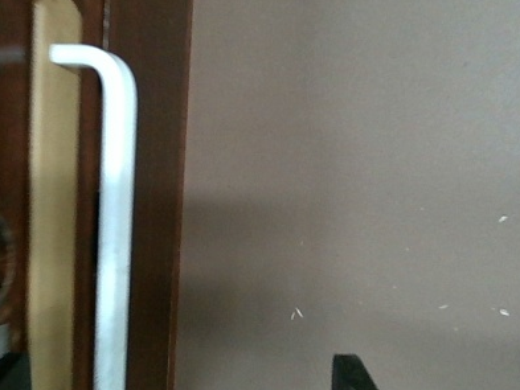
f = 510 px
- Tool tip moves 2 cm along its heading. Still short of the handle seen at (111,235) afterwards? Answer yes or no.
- Yes
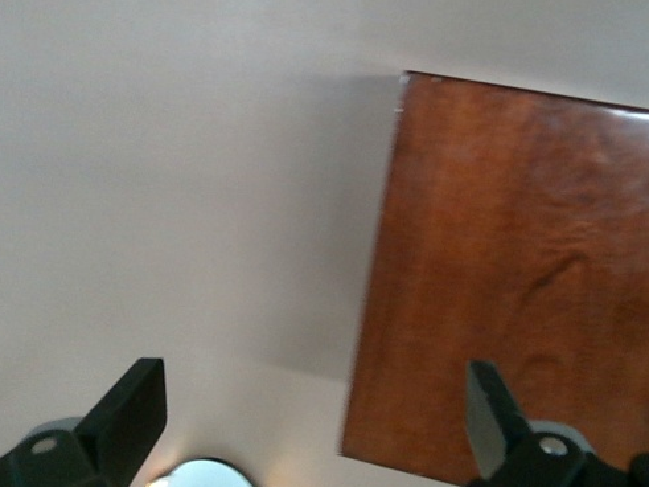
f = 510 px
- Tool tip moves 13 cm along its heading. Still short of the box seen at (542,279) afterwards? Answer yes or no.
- Yes
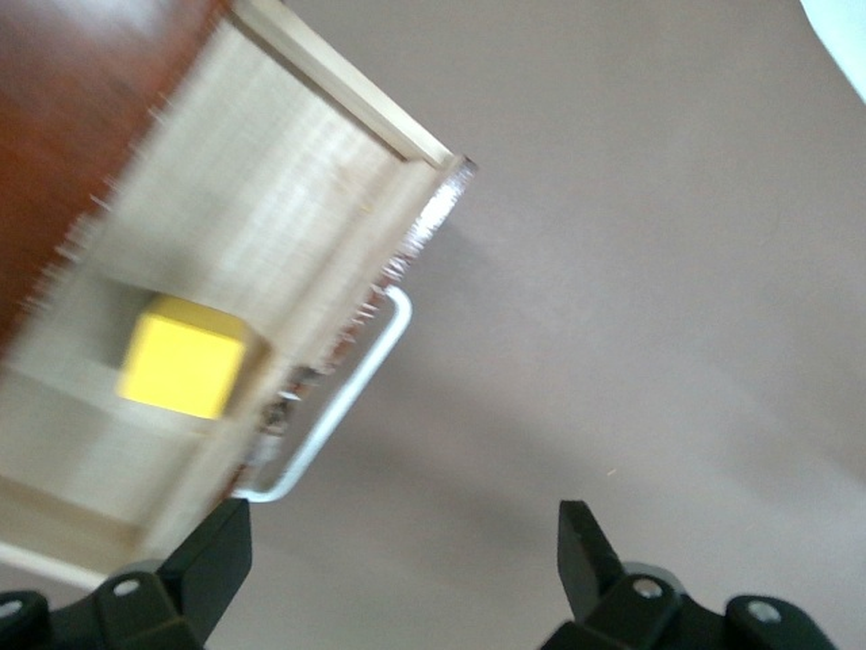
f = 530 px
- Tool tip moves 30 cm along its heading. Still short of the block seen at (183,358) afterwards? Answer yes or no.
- No
